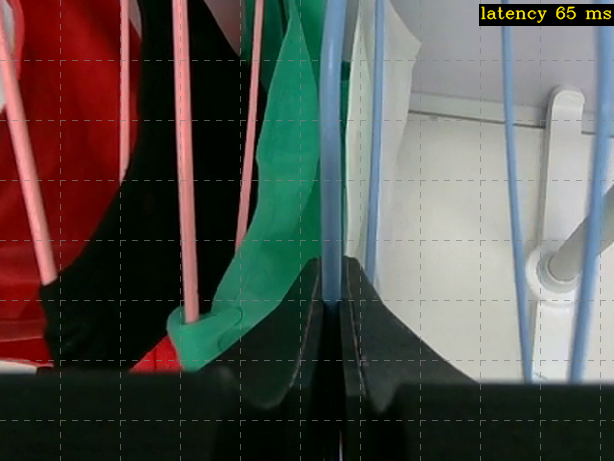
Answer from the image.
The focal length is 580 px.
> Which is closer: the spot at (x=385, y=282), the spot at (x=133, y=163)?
The spot at (x=133, y=163)
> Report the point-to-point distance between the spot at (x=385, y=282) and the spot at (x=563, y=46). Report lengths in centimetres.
Approximately 26.2 centimeters
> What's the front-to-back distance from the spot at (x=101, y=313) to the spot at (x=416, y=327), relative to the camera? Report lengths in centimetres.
Approximately 30.5 centimeters
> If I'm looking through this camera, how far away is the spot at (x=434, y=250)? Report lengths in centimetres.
Approximately 53.8 centimeters
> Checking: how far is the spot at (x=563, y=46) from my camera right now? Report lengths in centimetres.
Approximately 48.5 centimeters
